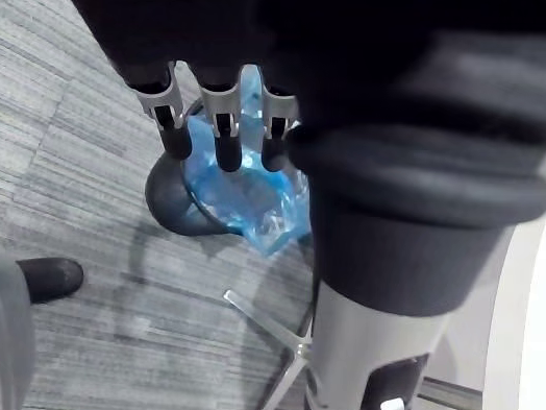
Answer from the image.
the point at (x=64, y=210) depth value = 54.6 centimeters.
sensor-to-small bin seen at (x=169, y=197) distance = 59.9 centimeters.
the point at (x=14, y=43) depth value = 53.5 centimeters.
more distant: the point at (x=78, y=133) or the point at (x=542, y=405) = The point at (x=78, y=133).
